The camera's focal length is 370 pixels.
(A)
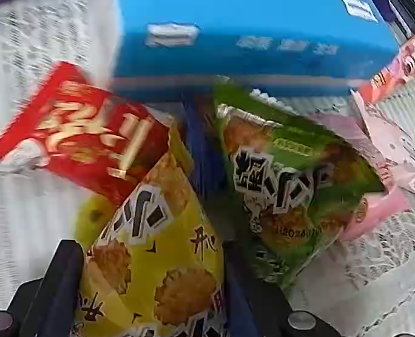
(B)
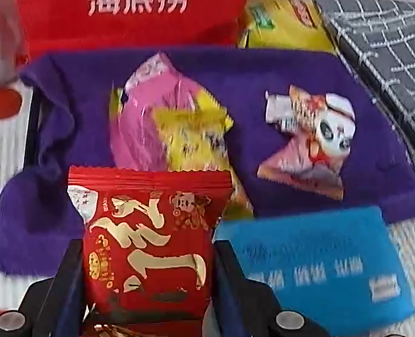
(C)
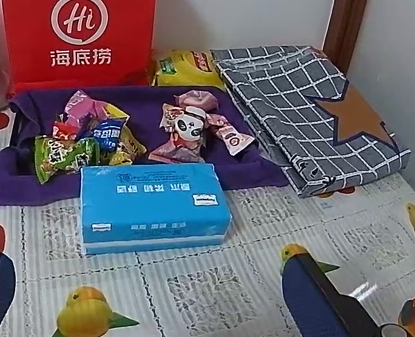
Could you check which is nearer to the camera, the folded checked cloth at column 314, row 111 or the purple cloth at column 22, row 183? the purple cloth
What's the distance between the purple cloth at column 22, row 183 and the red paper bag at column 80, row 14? 26.5 cm
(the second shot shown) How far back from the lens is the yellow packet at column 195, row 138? 24.1 cm
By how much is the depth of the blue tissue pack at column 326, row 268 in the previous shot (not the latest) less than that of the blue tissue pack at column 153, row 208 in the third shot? 16.3 cm
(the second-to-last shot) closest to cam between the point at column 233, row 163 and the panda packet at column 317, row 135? the panda packet at column 317, row 135
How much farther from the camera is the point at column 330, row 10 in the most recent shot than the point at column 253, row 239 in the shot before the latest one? 57.3 cm
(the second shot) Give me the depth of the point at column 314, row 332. 7.5 cm
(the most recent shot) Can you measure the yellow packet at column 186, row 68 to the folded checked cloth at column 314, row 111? 24.2 cm
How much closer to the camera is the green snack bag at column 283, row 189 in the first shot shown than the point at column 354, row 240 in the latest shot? 34.0 cm
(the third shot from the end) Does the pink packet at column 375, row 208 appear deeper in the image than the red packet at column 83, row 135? yes
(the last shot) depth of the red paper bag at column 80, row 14 48.9 cm
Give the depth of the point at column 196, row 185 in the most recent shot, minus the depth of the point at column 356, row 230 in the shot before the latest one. 17.6 cm
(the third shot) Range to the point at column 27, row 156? 45.1 cm
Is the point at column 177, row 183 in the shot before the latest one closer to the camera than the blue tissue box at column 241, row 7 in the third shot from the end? yes
